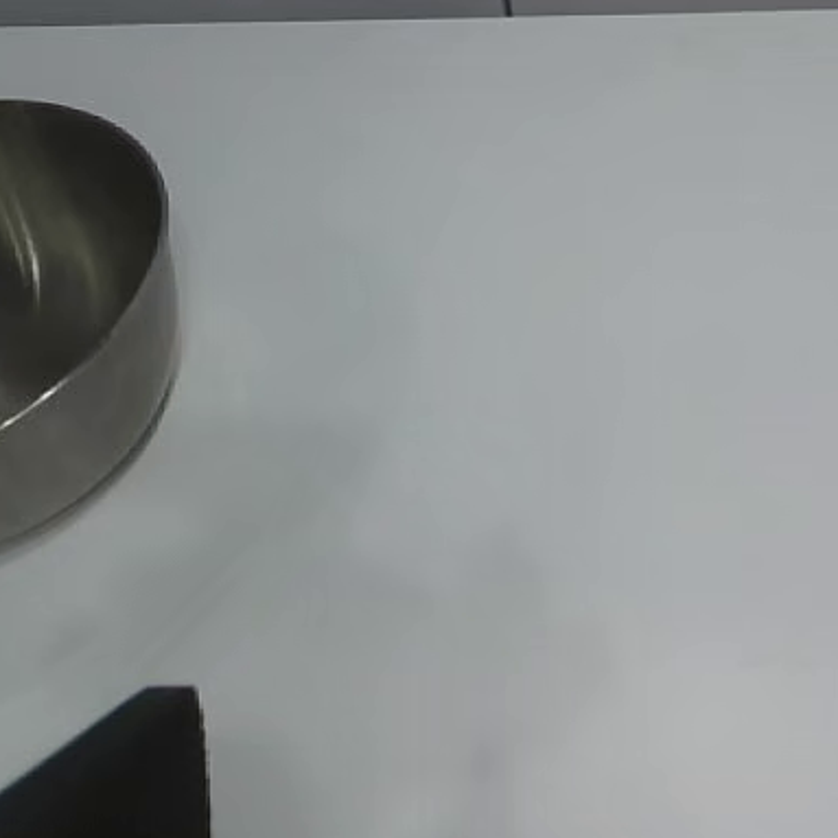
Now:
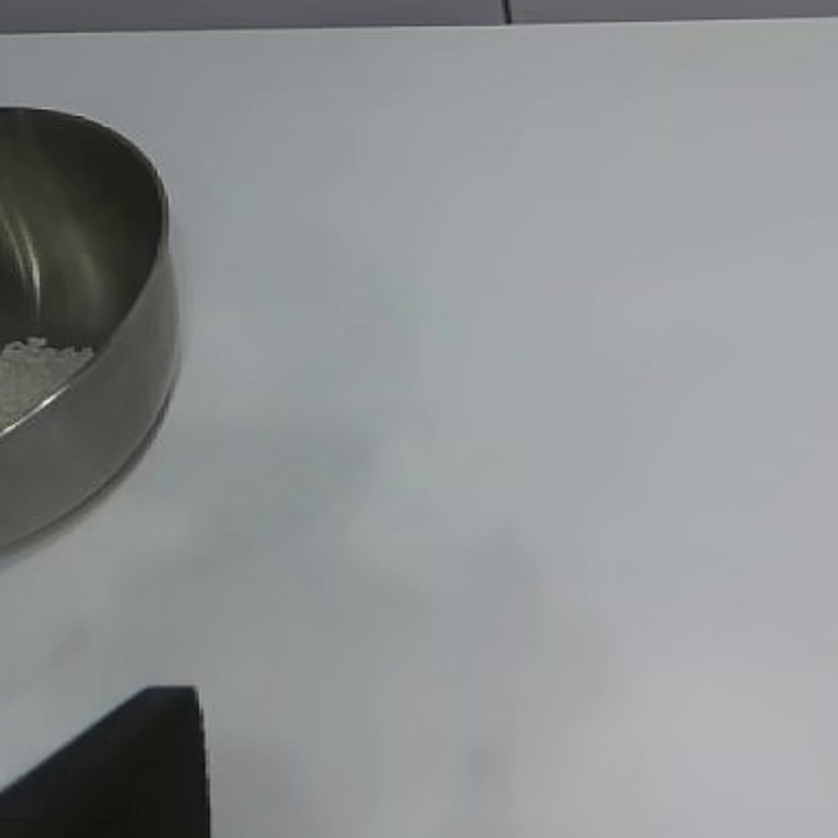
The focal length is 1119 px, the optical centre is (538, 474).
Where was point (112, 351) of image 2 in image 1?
[111, 344]
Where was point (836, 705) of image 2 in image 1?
[837, 702]
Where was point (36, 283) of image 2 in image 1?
[35, 277]
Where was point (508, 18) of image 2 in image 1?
[508, 11]
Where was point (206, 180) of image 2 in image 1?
[206, 174]
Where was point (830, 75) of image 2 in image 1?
[832, 70]
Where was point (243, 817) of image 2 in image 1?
[242, 813]
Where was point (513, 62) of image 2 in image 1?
[514, 56]
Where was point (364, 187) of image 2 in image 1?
[364, 181]
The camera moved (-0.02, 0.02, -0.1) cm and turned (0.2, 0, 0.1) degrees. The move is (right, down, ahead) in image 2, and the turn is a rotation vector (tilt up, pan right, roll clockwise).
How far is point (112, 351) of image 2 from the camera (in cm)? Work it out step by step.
Match in image 1: (111, 344)
Lens distortion: small
Corrected for the turn = (111, 344) rotated by (-0.2, 0, -0.1) degrees = (111, 349)
Disparity in y = 349 - 351 = -2 px, too small to triangulate
Depth ≈ 35.7 cm
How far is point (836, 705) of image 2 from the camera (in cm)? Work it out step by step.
Match in image 1: (837, 702)
Lens distortion: small
Corrected for the turn = (837, 702) rotated by (-0.2, 0, -0.1) degrees = (838, 706)
Disparity in x = 838 - 836 = 2 px, too small to triangulate
Depth ≈ 34.1 cm
